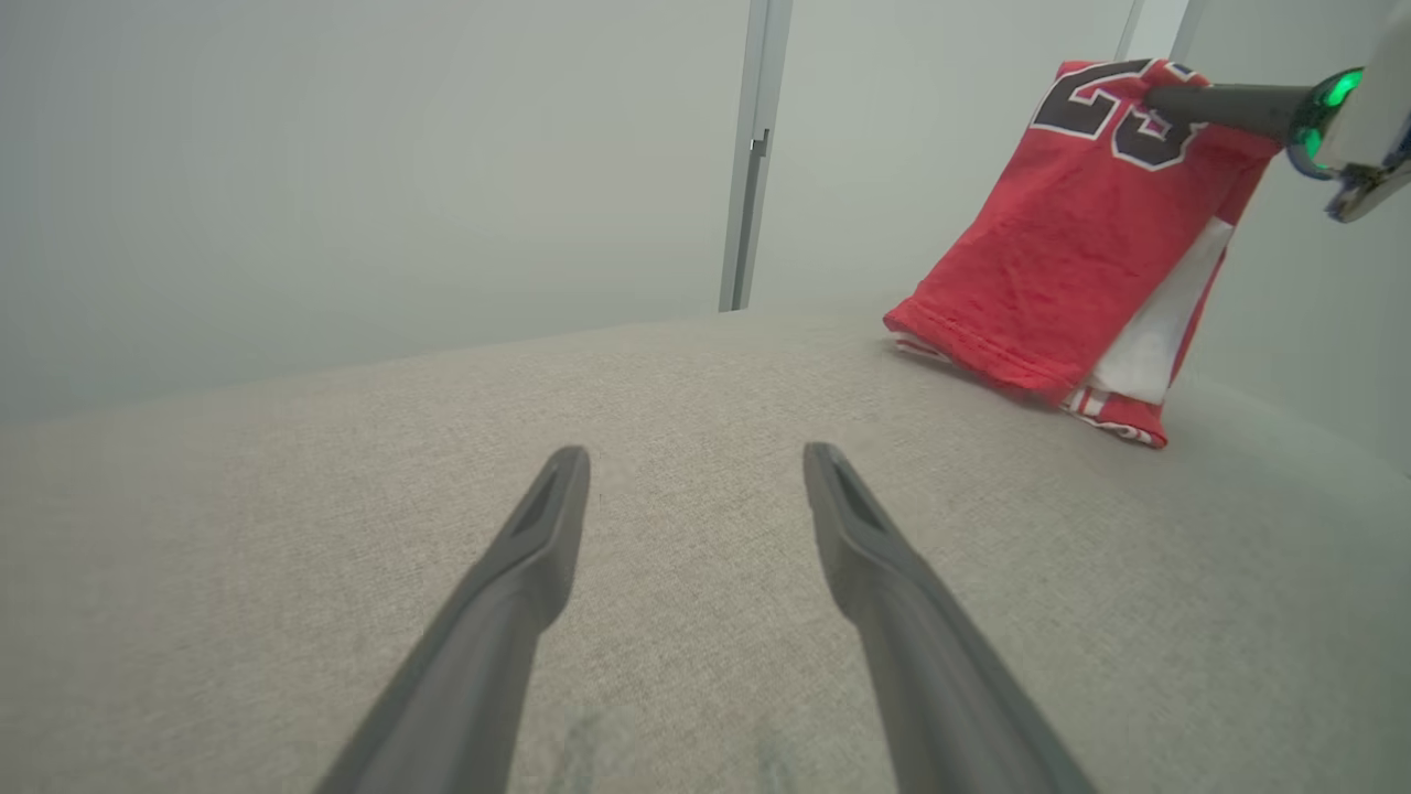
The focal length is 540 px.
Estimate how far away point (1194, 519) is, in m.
0.253
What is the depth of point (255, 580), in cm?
16.6
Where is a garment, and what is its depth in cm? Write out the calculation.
Position in the image: (1055, 301)
Edges: (1020, 392), (1150, 60)
Size in pixels = √((1150 - 1020)² + (392 - 60)²) = 357 px
Physical size ≈ 20.0 cm
Depth = focal length · physical size / size in pixels = 540 · 20.0 / 357 = 30.3 cm
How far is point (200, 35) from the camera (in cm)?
41.2
